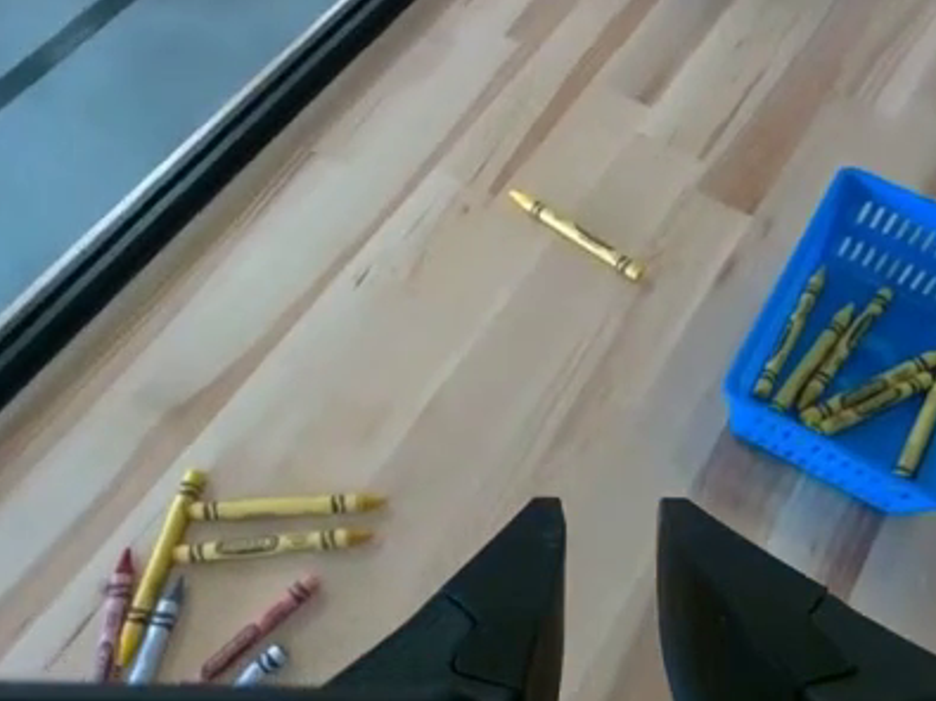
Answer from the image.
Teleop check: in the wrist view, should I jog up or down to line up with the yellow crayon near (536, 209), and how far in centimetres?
Jog 1.0 cm up.

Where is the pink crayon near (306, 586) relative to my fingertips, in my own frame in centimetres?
It needs 12.0 cm to the left, 14.3 cm down and 20.5 cm forward.

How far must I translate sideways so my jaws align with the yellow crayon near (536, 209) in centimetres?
That's 1.6 cm to the left.

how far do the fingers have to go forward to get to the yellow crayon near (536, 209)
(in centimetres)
36.0 cm along the approach axis.

